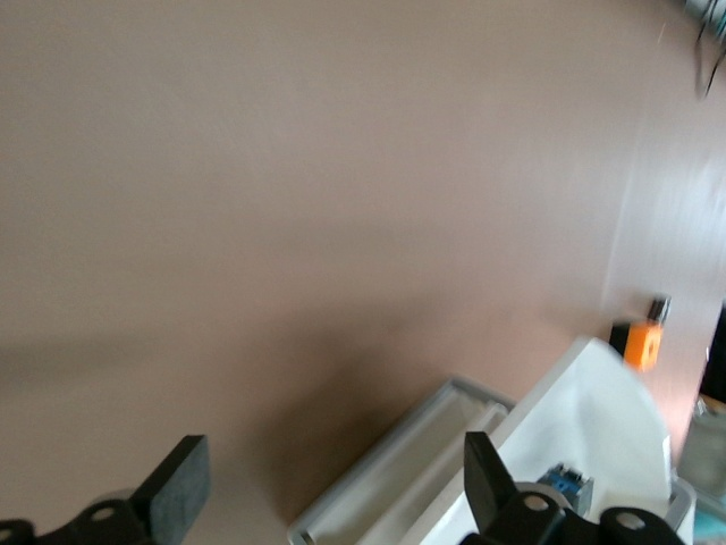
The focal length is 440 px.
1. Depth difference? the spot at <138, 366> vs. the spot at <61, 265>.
1.8 inches
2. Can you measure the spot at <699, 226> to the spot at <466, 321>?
32.5 inches
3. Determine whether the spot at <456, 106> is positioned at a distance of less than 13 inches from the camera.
no
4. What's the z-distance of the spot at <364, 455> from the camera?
20.9 inches
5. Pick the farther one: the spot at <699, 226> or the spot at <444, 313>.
the spot at <699, 226>
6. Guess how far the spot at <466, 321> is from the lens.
23.4 inches
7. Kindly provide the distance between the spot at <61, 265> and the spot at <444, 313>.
16.1 inches
